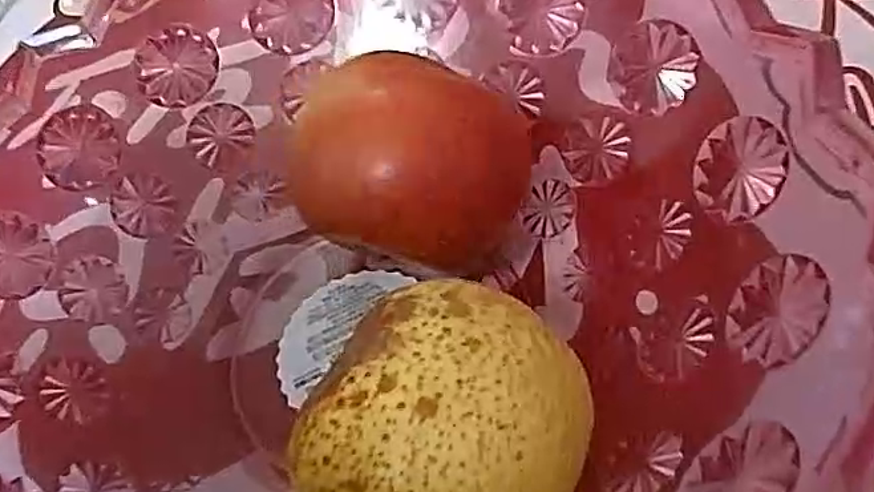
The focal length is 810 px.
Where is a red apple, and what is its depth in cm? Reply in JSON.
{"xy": [411, 158], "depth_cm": 20.0}
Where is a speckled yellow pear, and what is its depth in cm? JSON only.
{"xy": [441, 434], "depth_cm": 15.6}
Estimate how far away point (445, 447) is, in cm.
15.5
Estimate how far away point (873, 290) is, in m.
0.157
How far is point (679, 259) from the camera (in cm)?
21.2
